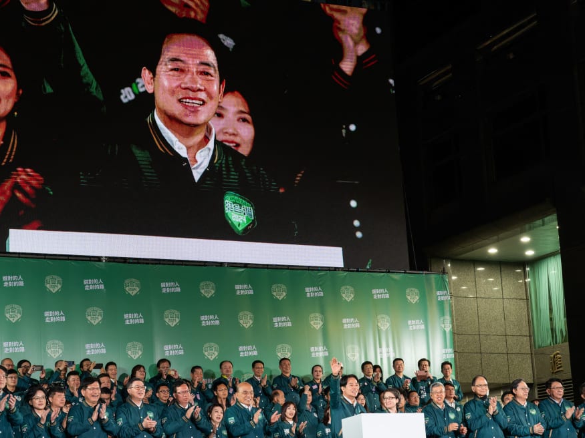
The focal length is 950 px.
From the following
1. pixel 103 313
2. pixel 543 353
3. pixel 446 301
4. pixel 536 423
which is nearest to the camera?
pixel 536 423

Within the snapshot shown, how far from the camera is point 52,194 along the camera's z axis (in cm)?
1497

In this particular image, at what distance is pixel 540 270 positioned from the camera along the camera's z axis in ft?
76.2

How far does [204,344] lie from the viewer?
15.1m

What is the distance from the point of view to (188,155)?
1616 centimetres

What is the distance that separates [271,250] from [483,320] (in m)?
8.17

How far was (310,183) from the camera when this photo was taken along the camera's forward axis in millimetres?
17040

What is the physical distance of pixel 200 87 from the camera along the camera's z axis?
16.6m

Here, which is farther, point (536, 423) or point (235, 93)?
point (235, 93)

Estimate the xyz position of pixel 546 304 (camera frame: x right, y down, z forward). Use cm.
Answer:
(604, 204, 2267)

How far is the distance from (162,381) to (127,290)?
2273 millimetres

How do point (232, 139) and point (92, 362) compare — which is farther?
point (232, 139)

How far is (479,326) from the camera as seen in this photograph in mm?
22536

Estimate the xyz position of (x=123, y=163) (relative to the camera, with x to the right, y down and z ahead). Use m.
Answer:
(-2.79, -0.92, 15.62)

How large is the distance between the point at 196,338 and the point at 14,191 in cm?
366

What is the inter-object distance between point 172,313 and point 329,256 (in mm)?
3216

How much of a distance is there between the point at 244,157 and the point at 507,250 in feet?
27.5

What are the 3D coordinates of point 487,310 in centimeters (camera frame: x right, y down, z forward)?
(468, 220, 2284)

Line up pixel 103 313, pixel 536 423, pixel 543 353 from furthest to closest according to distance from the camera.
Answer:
1. pixel 543 353
2. pixel 103 313
3. pixel 536 423

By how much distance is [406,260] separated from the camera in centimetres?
1749

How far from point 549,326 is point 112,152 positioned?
11.9 metres

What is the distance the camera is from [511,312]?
76.1 ft

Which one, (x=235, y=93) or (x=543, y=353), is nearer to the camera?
(x=235, y=93)
